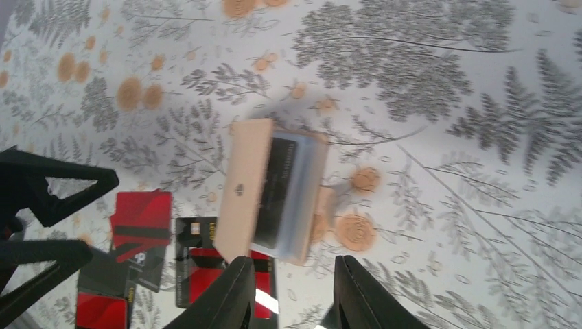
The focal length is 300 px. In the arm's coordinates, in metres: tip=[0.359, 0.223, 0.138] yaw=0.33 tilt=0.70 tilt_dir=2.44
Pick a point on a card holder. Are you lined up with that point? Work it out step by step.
Card holder: at (270, 188)
Spot straight below the gripper: (372, 236)
Gap right in the picture ≈ -0.073 m
Gap up in the picture ≈ 0.036 m
Picture right, in the arm's axes = (cos(yaw), sin(yaw)) = (cos(0.33), sin(0.33)) = (0.946, 0.324)
Picture up, in the arm's axes = (-sin(yaw), cos(yaw)) = (-0.324, 0.946)
Move = gap right × picture right + gap up × picture up = -0.073 × (0.946, 0.324) + 0.036 × (-0.324, 0.946) = (-0.081, 0.010) m
Goal = tip + move = (0.359, 0.223) + (-0.081, 0.010) = (0.278, 0.233) m
Distance to move = √((-0.081)² + 0.010²) = 0.082 m
Lined up (within 0.02 m)? 0.082 ≥ 0.02, so no
